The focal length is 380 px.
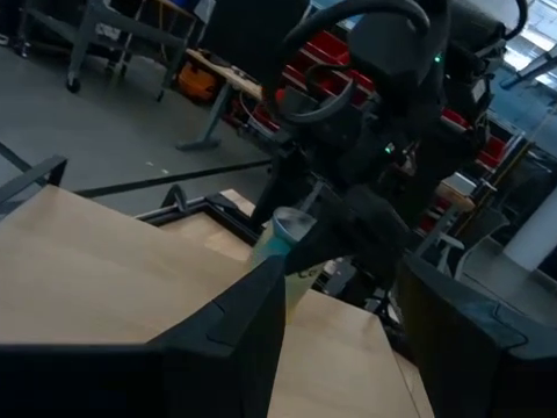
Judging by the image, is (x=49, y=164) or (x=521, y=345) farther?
(x=49, y=164)

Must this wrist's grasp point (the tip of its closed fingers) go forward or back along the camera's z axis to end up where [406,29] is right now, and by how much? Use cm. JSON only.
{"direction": "forward", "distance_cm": 13.6}

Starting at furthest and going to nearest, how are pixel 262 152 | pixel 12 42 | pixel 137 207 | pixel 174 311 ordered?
pixel 262 152, pixel 12 42, pixel 137 207, pixel 174 311

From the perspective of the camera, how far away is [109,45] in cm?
383.9

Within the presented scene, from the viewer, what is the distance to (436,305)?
0.255ft

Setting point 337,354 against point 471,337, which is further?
point 337,354

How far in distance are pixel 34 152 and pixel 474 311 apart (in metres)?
2.789

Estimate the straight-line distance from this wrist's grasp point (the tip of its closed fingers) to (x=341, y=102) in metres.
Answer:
0.207

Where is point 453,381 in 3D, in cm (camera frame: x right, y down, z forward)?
(3.5, 3.5, 7.2)

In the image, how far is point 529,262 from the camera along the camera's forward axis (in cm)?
433.4

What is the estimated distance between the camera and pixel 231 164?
3.909 m

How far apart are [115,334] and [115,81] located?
4.572 m

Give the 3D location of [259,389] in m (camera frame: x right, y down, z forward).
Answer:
(-0.004, 0.035, 0.074)

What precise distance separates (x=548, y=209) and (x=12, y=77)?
548.1cm

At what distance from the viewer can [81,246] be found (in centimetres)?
34.0

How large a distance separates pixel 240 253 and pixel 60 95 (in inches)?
126.06

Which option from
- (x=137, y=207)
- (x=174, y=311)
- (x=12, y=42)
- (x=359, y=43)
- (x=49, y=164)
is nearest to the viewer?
(x=359, y=43)

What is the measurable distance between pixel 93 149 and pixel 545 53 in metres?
4.033

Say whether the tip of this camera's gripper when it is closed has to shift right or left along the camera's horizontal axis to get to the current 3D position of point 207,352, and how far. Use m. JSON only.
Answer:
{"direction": "left", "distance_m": 0.031}

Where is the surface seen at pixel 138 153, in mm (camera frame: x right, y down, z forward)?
(-1091, -434, 3070)

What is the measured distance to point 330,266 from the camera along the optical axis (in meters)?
0.864

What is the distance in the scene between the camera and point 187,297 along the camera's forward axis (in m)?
0.345

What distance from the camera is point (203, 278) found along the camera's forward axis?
38.1 cm

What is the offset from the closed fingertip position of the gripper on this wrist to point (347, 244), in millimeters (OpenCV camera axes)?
(36, 9, 197)

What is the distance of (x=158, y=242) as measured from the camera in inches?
15.73

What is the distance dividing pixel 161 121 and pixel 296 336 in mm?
3941
